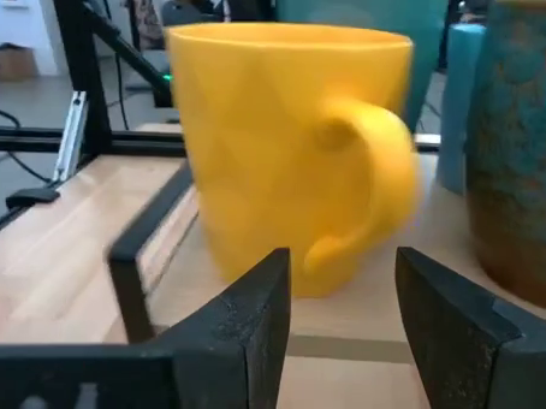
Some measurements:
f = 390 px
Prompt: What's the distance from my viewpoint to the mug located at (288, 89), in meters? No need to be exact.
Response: 0.12

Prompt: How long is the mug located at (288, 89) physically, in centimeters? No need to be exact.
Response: 12

